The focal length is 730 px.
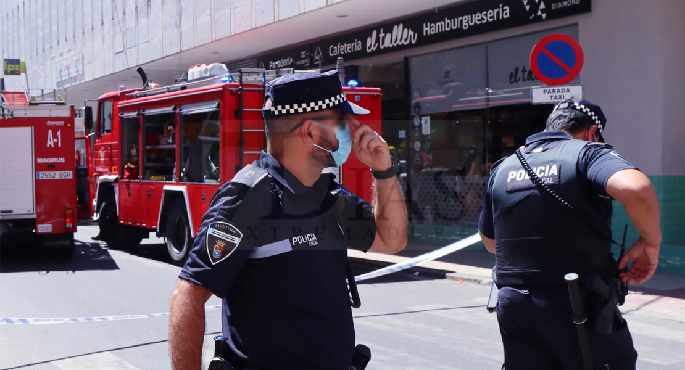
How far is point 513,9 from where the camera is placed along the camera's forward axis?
12523mm

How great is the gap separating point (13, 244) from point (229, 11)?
7.02m

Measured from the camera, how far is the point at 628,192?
2928 mm

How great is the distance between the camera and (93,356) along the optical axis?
6.33m

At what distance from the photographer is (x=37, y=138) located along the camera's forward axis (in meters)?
12.5

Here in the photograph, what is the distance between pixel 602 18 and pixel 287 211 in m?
10.2

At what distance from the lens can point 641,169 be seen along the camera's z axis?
10930 mm

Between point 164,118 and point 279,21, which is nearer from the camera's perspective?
point 164,118

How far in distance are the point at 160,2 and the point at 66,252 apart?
9558mm

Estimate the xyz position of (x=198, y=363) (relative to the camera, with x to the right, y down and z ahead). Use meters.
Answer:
(-0.44, 0.55, 2.26)

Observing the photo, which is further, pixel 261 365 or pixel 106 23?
pixel 106 23

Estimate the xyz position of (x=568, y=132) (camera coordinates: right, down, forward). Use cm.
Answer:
(109, -25, 355)

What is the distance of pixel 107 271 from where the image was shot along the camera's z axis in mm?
11555

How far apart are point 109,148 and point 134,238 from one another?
75.1 inches

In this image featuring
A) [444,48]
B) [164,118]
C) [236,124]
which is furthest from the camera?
[444,48]

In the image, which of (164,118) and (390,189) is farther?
(164,118)

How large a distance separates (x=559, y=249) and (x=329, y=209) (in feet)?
4.03

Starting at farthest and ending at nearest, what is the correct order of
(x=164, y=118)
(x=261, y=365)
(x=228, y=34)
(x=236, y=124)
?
1. (x=228, y=34)
2. (x=164, y=118)
3. (x=236, y=124)
4. (x=261, y=365)

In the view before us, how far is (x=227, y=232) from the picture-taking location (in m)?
2.32

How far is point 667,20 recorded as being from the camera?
1077 centimetres

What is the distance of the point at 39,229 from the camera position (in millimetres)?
12414

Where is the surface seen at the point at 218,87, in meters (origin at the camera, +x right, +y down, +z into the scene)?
(-1.76, -1.39, 10.42)

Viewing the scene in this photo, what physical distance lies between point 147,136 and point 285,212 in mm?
10820
